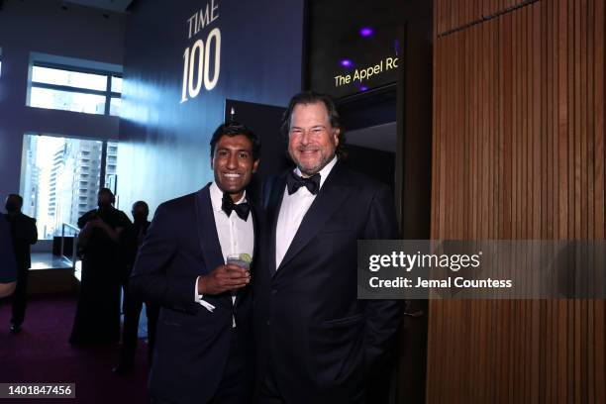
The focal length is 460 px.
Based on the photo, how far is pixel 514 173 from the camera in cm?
200

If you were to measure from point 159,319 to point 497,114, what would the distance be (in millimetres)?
1703

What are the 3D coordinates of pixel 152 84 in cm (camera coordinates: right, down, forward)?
(-261, -204, 800)

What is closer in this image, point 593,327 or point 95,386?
point 593,327

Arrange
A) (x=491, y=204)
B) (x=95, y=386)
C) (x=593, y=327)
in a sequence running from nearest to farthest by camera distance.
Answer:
(x=593, y=327)
(x=491, y=204)
(x=95, y=386)

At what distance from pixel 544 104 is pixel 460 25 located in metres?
0.62

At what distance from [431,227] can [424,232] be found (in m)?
0.07

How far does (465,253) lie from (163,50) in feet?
21.9

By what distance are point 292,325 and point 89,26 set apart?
11859mm

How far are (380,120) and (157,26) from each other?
608 cm

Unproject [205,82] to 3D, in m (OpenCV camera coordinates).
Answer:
(-1.18, -1.44, 5.55)

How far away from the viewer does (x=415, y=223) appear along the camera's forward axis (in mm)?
2320

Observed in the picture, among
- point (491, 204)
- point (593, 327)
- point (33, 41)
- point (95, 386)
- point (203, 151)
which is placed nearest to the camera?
point (593, 327)

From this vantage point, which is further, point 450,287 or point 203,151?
point 203,151

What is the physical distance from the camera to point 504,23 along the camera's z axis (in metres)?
2.05

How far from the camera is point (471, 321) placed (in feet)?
7.05

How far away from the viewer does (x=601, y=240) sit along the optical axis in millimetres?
1724

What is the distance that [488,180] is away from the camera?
210 cm

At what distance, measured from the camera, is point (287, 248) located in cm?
173

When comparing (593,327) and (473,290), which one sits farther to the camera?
(473,290)

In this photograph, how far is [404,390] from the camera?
2279 millimetres

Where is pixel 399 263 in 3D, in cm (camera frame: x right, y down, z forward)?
(46, 30, 219)

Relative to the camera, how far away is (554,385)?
1.84 metres
